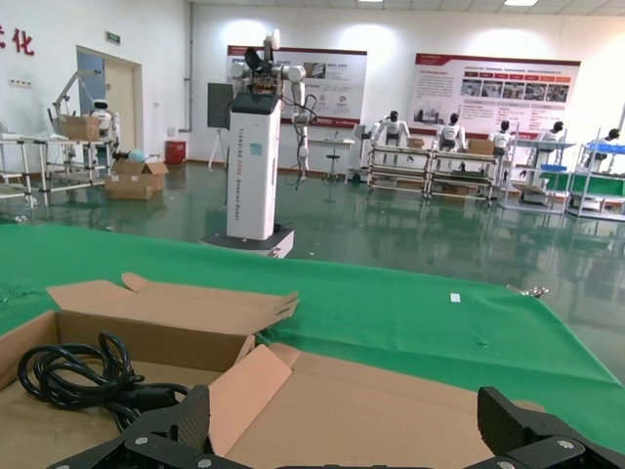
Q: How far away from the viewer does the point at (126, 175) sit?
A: Around 4694 millimeters
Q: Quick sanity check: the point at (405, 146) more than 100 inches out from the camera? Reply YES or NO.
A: YES
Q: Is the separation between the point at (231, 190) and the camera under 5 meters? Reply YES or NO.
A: YES
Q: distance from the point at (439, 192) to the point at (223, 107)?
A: Around 3825 millimeters
